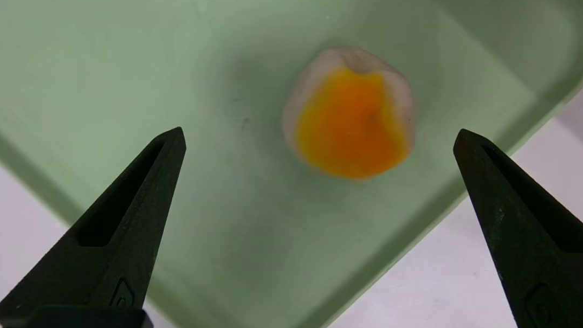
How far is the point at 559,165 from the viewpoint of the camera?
0.603 feet

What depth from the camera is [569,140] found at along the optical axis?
181 millimetres

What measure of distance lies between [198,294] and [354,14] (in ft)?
0.599

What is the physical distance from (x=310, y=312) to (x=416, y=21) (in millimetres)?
171

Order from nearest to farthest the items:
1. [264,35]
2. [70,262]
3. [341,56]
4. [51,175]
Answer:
[70,262] → [341,56] → [264,35] → [51,175]

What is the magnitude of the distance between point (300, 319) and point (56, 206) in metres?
0.161

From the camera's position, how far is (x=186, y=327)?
8.42 inches

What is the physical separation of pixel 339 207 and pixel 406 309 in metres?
0.072

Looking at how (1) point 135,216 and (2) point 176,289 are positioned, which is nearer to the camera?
(1) point 135,216

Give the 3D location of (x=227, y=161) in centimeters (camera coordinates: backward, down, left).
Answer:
(-19.9, -0.1, 3.6)

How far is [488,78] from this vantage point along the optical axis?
0.179 metres

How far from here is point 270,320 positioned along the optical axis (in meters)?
0.211

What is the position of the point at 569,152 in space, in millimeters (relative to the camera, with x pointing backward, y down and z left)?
(-182, -6, -144)

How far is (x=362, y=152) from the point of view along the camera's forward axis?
0.153m

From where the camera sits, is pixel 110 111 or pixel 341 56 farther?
pixel 110 111

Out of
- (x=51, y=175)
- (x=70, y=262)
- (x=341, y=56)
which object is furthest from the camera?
(x=51, y=175)

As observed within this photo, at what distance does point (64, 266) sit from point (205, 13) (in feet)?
0.517

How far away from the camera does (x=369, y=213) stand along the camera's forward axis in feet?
0.641

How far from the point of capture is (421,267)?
19.9 centimetres

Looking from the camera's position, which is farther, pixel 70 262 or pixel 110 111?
pixel 110 111

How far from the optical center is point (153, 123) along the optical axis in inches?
7.89

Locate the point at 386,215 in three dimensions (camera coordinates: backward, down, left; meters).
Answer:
(-0.194, 0.028, -0.052)

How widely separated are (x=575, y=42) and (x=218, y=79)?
0.180m
